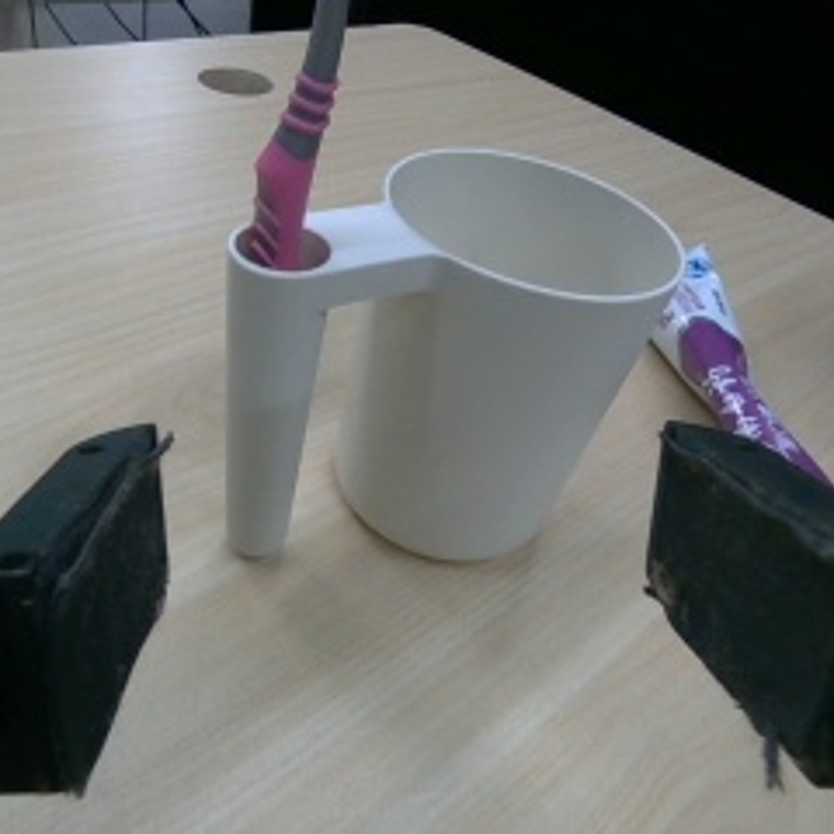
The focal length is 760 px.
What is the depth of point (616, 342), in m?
0.169
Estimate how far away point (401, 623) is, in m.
0.207
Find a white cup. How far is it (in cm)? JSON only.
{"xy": [502, 356], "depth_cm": 16.9}
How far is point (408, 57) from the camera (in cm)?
59.0
